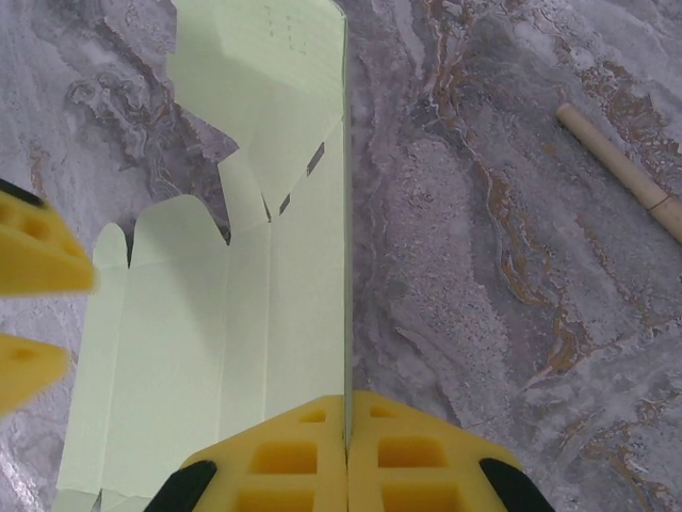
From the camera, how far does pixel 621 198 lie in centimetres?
24.5

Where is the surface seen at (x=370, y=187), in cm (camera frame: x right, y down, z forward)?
(1.9, -4.6, 27.8)

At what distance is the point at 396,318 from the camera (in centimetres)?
25.8

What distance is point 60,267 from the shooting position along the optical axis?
0.171 m

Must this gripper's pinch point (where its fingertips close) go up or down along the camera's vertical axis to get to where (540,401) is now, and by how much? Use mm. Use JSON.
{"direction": "down", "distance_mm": 47}

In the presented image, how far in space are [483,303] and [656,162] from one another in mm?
133

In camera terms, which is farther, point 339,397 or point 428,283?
point 428,283

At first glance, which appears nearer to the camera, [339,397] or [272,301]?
[339,397]

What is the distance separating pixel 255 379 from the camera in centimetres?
24.6

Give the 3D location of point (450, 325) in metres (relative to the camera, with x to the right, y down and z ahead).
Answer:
(0.065, 0.042, 0.251)

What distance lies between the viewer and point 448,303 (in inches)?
10.00

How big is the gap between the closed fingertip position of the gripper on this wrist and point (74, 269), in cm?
14.3

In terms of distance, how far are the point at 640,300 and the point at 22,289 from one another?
1.018 feet

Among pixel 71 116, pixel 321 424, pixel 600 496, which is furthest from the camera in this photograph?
pixel 71 116

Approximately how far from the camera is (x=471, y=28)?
28.5 centimetres

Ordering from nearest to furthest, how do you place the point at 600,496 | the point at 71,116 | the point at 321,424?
the point at 321,424
the point at 600,496
the point at 71,116

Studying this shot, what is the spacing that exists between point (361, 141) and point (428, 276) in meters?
0.103

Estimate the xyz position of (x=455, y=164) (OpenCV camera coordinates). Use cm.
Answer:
(7.3, -5.9, 26.9)

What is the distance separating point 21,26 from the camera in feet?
1.223

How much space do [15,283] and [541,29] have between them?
331 millimetres

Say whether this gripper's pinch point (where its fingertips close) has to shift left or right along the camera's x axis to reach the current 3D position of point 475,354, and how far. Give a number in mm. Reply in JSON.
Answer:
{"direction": "right", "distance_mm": 78}

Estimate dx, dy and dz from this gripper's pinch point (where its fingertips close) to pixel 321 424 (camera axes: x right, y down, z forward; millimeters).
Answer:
(-5, -5, -17)

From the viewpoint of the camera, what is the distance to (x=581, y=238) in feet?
0.806

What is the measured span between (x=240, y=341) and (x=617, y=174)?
9.80 inches

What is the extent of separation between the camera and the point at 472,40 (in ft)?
0.929

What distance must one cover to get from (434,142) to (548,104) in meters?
0.075

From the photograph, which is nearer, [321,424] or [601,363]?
[321,424]
